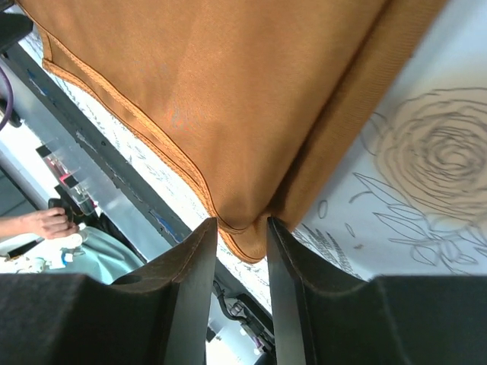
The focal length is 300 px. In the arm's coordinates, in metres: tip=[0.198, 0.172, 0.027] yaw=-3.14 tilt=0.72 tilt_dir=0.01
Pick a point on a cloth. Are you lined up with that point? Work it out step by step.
Cloth: at (251, 95)
Going straight down, the gripper lands at: (248, 217)
Error right in the picture ≈ -0.003 m
Error up in the picture ≈ 0.067 m
Picture right, in the arm's axes = (cos(yaw), sin(yaw)) = (cos(-3.14), sin(-3.14)) = (-1.000, -0.002)
Picture up, in the arm's axes = (-sin(yaw), cos(yaw)) = (0.002, -1.000)
Move = error right × picture right + error up × picture up = -0.003 × (-1.000, -0.002) + 0.067 × (0.002, -1.000) = (0.003, -0.067) m
Target = tip + move = (0.198, 0.172) + (0.003, -0.067) = (0.201, 0.105) m
Length of the move = √(0.003² + (-0.067)²) = 0.067 m
Lined up (within 0.02 m)? 0.067 ≥ 0.02, so no
